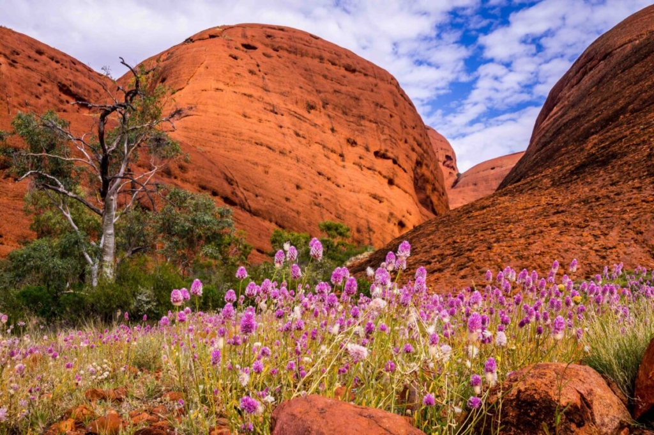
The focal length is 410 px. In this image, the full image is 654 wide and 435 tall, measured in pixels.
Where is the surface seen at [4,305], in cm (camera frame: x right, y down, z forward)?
(-748, 203, 960)

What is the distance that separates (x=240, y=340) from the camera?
90.5 inches

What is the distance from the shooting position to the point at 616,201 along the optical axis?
33.9ft

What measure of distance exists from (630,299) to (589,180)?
8607 mm

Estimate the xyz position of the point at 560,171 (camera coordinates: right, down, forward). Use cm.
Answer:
(798, -156, 1416)

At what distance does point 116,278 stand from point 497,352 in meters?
12.1

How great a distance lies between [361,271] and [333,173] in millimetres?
28609

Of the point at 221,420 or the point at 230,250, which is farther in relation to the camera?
the point at 230,250

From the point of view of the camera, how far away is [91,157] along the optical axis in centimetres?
2216

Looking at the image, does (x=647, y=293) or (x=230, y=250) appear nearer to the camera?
(x=647, y=293)

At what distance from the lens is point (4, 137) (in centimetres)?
1684

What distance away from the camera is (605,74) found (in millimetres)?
21906

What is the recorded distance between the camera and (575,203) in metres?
11.3

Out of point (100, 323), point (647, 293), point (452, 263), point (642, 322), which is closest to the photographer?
point (642, 322)

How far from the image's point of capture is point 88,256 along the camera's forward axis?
1491 cm

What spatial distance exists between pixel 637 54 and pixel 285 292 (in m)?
24.5

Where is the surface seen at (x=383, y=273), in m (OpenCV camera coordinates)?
(0.36, 0.35, 2.62)

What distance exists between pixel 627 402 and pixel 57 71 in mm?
50825

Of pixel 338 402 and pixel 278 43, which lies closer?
pixel 338 402

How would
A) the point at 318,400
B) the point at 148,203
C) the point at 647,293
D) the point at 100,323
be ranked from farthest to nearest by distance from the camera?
the point at 148,203, the point at 100,323, the point at 647,293, the point at 318,400

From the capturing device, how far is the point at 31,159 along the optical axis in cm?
1622

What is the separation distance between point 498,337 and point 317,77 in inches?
1981

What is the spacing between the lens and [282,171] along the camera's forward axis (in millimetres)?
36875
